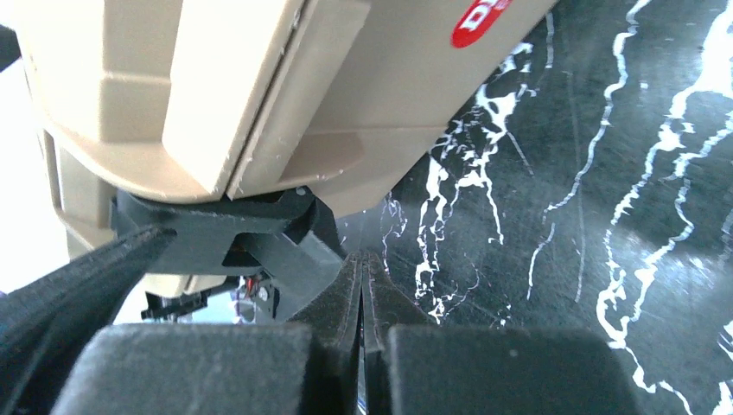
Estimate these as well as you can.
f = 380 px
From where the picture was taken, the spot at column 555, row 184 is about 219 mm away.
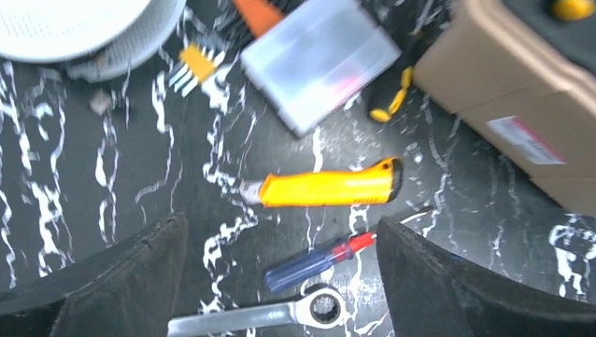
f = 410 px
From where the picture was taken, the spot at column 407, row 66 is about 360 mm away.
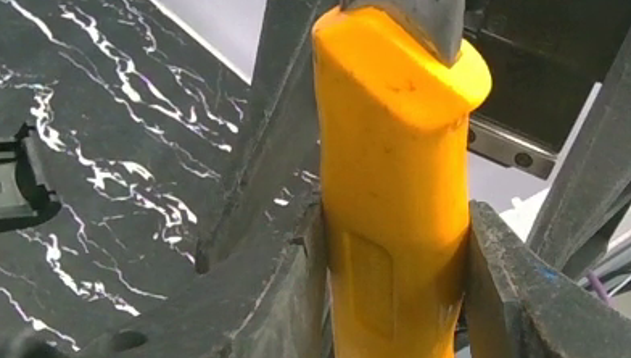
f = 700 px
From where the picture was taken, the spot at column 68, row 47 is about 650 mm away.
